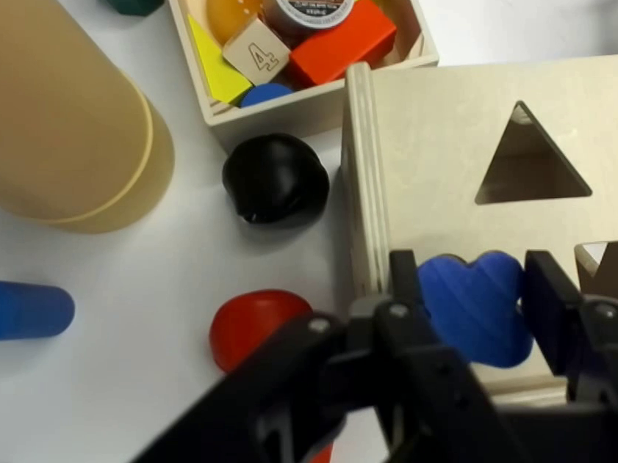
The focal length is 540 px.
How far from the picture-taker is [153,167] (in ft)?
1.034

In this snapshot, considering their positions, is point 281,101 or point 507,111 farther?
point 281,101

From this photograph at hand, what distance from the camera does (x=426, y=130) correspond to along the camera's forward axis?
8.23 inches

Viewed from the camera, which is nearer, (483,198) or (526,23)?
(483,198)

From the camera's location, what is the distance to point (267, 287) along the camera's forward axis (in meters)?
0.340

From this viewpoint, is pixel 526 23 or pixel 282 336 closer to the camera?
pixel 282 336

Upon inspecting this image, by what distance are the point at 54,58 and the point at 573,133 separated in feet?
0.664

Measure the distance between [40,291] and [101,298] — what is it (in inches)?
1.55

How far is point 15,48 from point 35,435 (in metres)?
0.238

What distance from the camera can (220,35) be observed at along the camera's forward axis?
0.354m

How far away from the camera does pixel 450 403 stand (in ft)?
0.285

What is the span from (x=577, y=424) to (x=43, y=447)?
1.065ft

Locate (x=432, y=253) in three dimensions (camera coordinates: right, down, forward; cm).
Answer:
(4.7, 0.8, 20.0)

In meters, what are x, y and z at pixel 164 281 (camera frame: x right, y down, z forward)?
(-0.087, 0.031, 0.342)

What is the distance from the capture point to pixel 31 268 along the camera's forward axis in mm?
345

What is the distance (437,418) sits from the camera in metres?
0.083

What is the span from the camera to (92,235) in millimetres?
348
